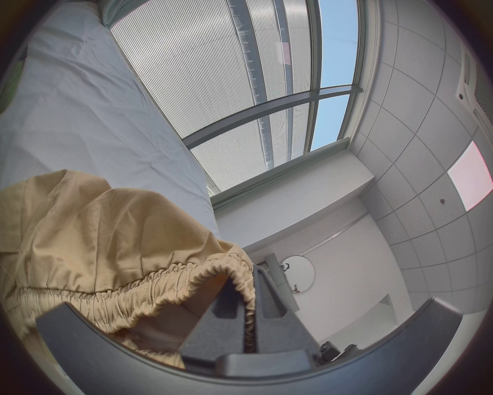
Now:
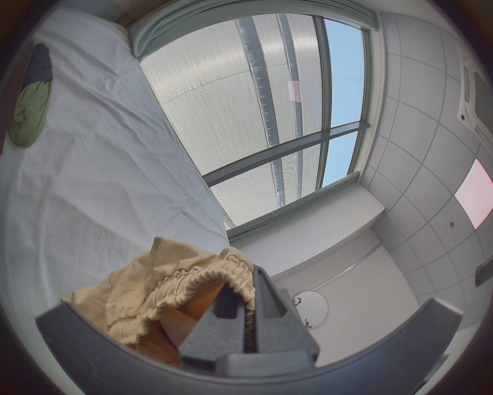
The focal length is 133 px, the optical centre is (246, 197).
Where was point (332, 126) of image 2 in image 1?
[321, 87]
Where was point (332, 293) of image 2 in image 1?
[319, 258]
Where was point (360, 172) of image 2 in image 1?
[350, 138]
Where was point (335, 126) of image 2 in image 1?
[325, 87]
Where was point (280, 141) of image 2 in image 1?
[264, 99]
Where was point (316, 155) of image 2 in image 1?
[305, 118]
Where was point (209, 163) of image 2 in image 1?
[190, 126]
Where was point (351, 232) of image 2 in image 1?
[338, 197]
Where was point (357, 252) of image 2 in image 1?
[344, 219]
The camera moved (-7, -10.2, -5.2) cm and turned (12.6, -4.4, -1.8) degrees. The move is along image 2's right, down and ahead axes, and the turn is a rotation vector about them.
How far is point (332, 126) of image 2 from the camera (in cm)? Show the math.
Same point in image 1: (321, 87)
Lens distortion: too large to triangulate
Depth ≈ 152.4 cm
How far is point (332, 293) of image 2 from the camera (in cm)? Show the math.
Same point in image 1: (319, 258)
Lens distortion: too large to triangulate
Depth ≈ 177.3 cm
